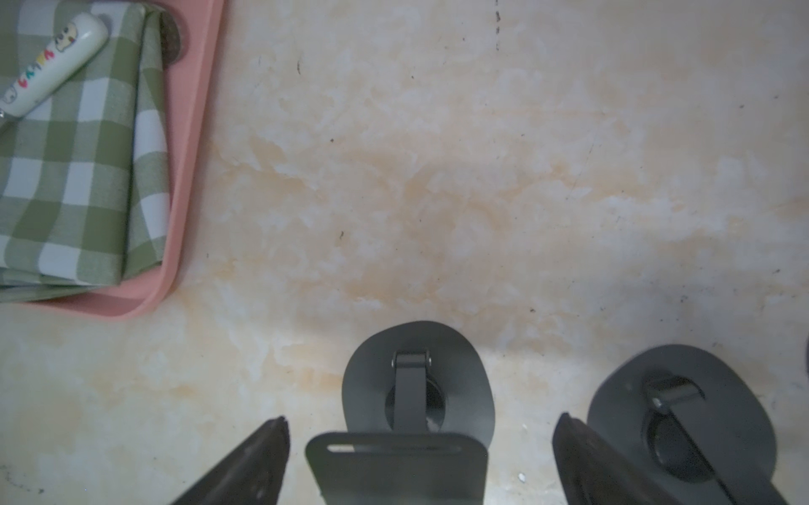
Q: State whether the pink tray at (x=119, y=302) appears left or right of the gripper.
[a] left
[b] right
A: [a]
Q: lateral offset of the dark grey phone stand at (x=678, y=414) from the end effector's fingertips.
[a] 4.5 inches to the right
[b] 4.5 inches to the left
A: [a]
